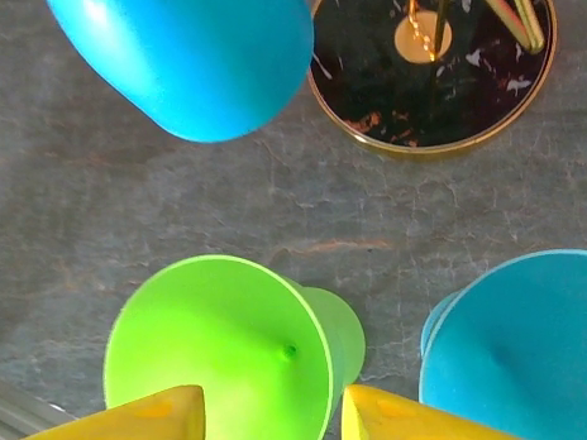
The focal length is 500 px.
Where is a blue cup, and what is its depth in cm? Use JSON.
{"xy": [187, 15], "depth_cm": 14.3}
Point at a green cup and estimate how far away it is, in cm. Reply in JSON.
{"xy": [272, 347], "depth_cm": 26.5}
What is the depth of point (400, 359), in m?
0.31
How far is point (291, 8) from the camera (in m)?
0.18
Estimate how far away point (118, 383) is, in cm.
18.0
